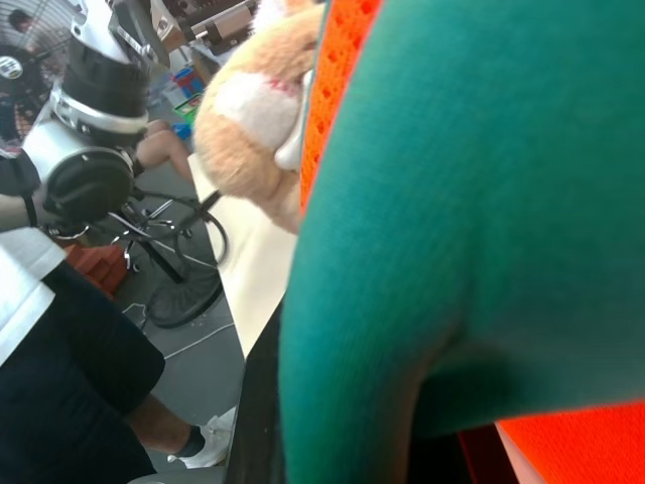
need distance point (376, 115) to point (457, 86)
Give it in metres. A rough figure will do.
0.01 m.
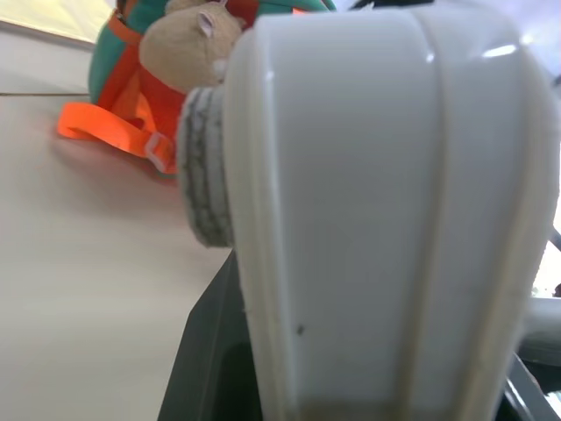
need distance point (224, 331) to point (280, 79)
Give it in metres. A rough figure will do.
0.04 m.
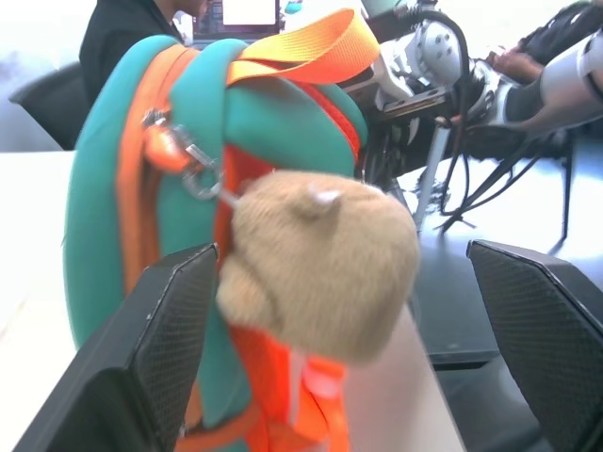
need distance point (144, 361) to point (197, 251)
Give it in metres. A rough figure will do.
0.03 m.
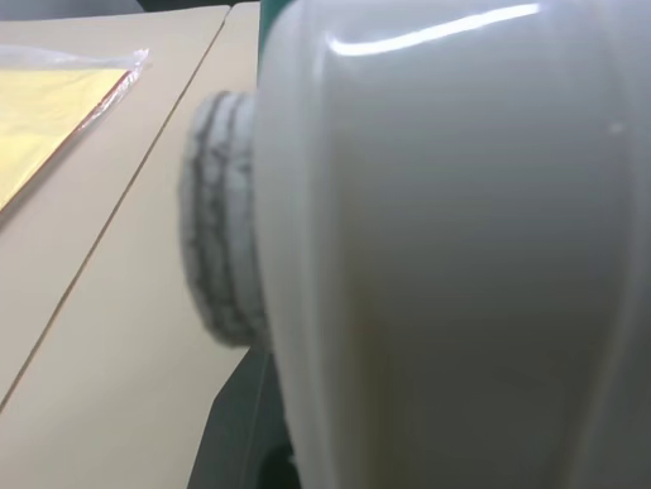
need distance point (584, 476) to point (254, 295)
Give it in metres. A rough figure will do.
0.04 m.
